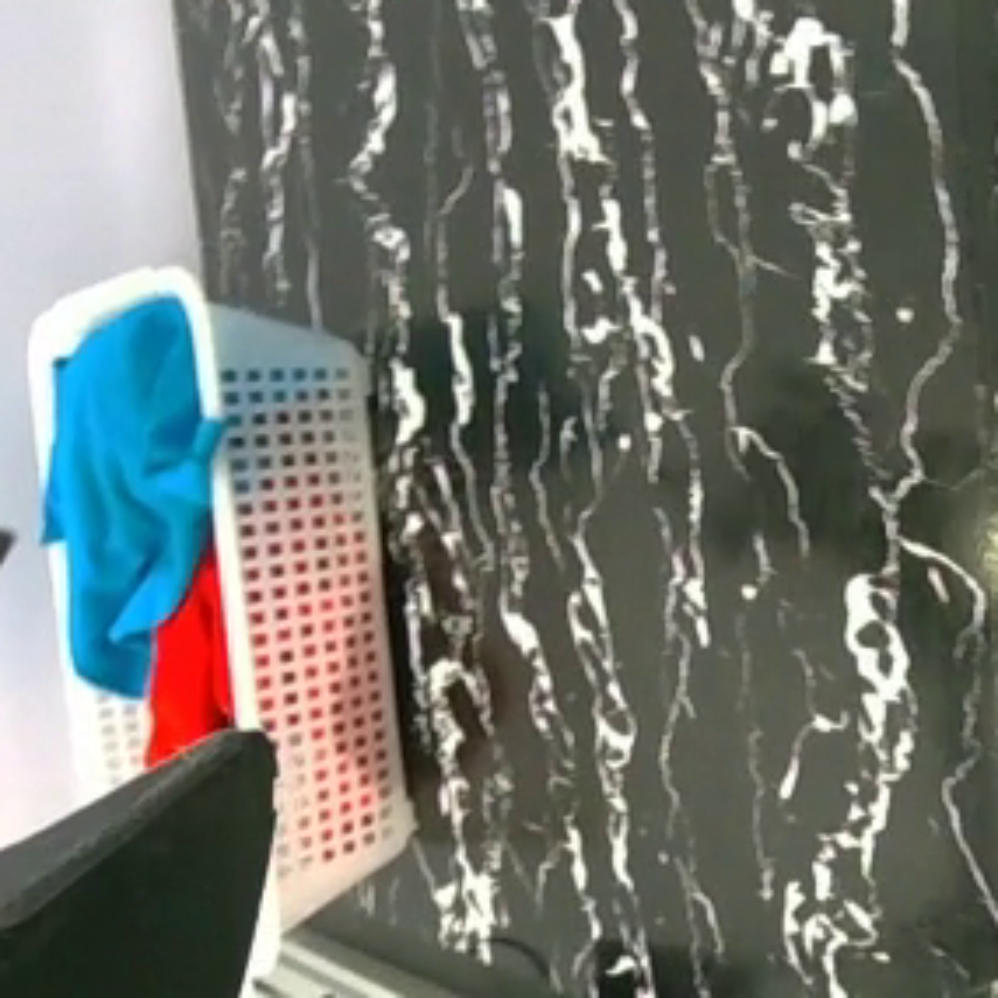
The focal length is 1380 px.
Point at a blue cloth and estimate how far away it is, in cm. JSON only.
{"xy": [127, 467], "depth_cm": 63.8}
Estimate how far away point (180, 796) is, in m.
0.12
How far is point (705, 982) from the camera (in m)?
0.57
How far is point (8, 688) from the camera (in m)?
0.85
